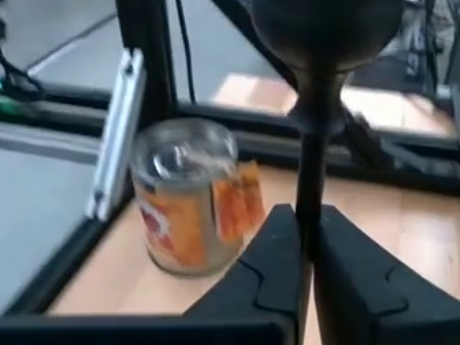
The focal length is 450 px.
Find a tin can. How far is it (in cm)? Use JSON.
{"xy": [184, 156], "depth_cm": 30.5}
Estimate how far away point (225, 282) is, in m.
0.067
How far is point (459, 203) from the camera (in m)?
0.395
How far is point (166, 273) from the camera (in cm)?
33.4
